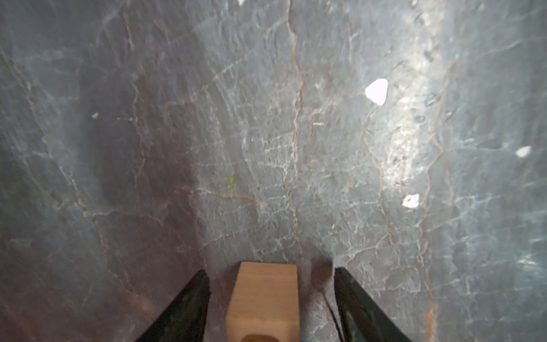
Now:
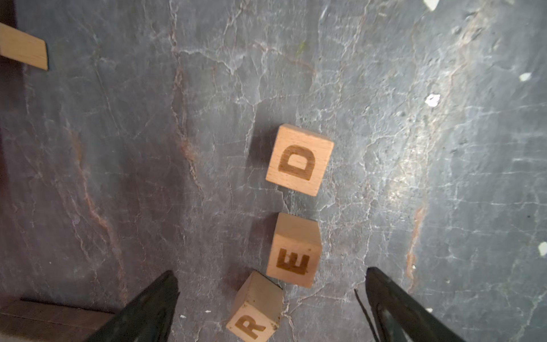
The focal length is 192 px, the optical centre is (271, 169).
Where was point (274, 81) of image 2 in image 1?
[213, 222]
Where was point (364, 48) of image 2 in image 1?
[308, 165]
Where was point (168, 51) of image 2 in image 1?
[81, 217]
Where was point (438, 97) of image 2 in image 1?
[416, 196]
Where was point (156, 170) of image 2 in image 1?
[120, 330]
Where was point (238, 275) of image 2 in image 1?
out of view
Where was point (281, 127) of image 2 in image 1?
[228, 317]
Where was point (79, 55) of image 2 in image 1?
out of view
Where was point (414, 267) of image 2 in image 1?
out of view
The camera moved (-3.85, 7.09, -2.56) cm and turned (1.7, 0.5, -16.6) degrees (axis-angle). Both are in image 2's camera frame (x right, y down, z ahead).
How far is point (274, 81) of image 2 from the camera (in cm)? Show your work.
Same point in image 1: (213, 222)
Lens distortion: small, but non-square pixels can throw off triangulation
Estimated depth ~ 12.3 cm
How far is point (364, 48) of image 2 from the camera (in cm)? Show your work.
Same point in image 1: (308, 165)
Lens distortion: small, but non-square pixels can throw off triangulation
Estimated depth ~ 11.1 cm
